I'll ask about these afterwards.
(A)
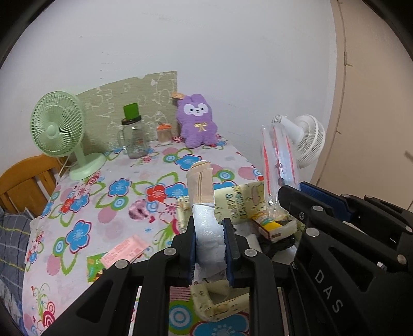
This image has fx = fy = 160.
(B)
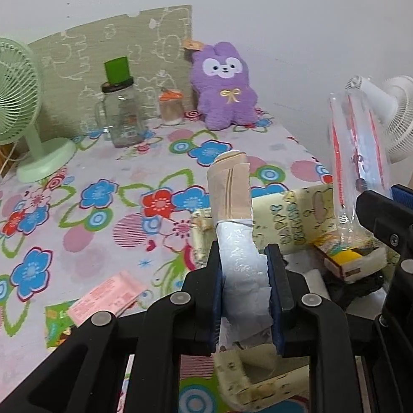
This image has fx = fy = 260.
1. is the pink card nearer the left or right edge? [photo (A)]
left
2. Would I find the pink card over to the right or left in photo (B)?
left
